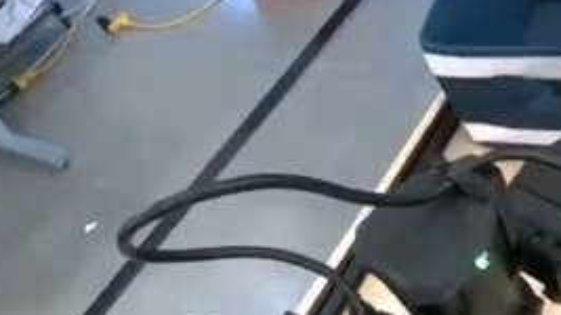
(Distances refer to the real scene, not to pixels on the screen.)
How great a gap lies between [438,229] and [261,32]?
2492 millimetres

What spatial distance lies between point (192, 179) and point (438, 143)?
5.090ft

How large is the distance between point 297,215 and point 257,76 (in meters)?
0.777

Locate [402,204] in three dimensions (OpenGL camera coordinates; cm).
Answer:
(6.2, -2.5, -34.9)

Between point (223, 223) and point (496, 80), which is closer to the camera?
point (496, 80)

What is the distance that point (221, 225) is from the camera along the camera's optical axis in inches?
78.86

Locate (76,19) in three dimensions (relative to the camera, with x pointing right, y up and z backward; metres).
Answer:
(-1.035, 0.688, -3.519)

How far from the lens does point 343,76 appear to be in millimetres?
2346

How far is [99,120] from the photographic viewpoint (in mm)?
2714

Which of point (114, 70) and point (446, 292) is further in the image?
point (114, 70)

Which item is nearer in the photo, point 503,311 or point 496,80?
point 503,311

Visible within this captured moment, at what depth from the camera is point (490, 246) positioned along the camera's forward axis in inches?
12.76

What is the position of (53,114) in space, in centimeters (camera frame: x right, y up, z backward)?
(-96.7, 17.9, -290.8)

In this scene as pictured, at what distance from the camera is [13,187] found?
8.478ft

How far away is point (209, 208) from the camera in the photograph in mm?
2082

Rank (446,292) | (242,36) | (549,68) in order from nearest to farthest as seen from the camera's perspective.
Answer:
(446,292) → (549,68) → (242,36)

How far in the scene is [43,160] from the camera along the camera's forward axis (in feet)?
8.390

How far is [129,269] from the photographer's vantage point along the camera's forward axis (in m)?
2.001

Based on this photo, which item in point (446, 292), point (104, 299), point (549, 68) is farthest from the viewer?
point (104, 299)

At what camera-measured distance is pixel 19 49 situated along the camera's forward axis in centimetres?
337.7

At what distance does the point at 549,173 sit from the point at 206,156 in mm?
1921

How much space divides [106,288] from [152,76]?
43.88 inches

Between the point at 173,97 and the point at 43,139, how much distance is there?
59.3cm
